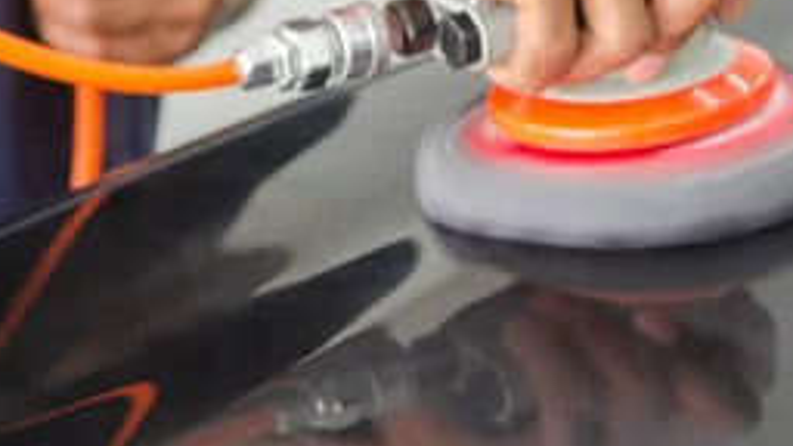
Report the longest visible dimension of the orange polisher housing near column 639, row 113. Roughly 9.2 centimetres.
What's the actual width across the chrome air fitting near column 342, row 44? Roughly 2.4 centimetres.
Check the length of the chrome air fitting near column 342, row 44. Roughly 6.8 centimetres.
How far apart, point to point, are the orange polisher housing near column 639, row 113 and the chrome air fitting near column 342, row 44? Roughly 10.1 centimetres.
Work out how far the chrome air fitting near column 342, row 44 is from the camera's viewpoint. Roughly 113.2 centimetres.
